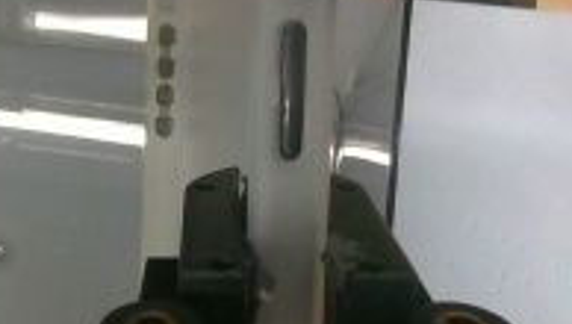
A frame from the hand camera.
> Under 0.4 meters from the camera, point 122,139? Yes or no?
yes
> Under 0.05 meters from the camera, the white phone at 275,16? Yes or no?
no
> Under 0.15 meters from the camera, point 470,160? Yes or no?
no
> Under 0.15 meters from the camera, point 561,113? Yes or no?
no
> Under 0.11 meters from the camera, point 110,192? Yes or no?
no
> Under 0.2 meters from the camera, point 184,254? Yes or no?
yes
